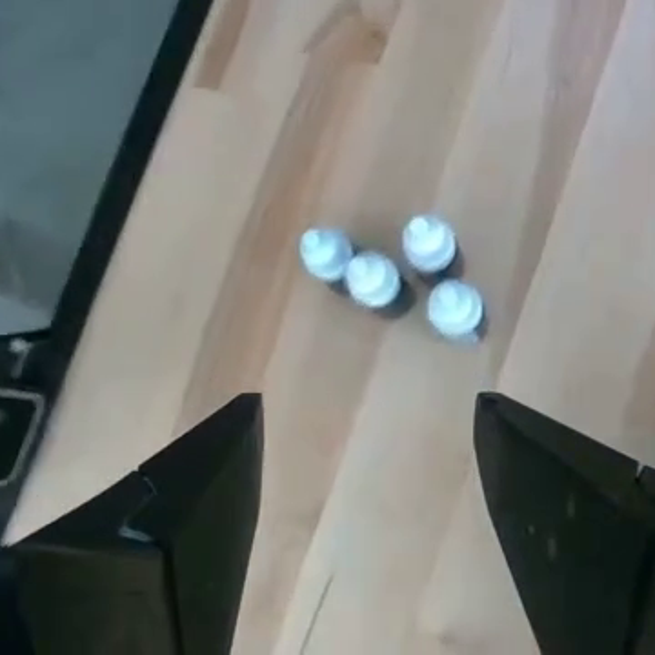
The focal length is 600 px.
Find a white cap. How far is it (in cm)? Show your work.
Location: (430, 239)
Edges: (403, 243), (455, 243)
Apparent size = 455 - 403 = 52 px
True size ≈ 1.8 cm
Distance from the camera = focal length * true size / apparent size = 600 * 1.8 / 52 = 20.8 cm
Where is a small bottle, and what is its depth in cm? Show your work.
Location: (455, 299)
Edges: (456, 281), (456, 341)
Apparent size = 341 - 281 = 60 px
True size ≈ 2.0 cm
Distance from the camera = focal length * true size / apparent size = 600 * 2.0 / 60 = 20.0 cm
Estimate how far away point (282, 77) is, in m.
0.27
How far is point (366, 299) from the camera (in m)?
0.21
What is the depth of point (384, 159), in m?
0.25
